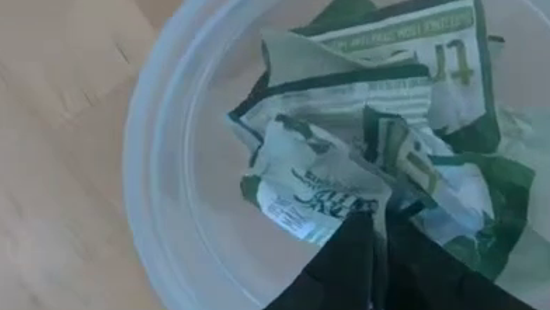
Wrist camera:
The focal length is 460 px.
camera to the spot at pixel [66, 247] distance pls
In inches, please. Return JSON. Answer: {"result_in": 6.4}
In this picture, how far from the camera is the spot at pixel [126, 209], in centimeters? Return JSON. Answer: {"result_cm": 15.3}
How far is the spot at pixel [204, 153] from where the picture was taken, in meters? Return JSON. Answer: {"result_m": 0.147}
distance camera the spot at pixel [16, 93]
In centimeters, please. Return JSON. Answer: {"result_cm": 15.0}
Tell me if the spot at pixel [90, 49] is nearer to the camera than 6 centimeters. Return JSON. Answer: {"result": false}
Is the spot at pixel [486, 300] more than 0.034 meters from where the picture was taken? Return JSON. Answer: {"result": true}
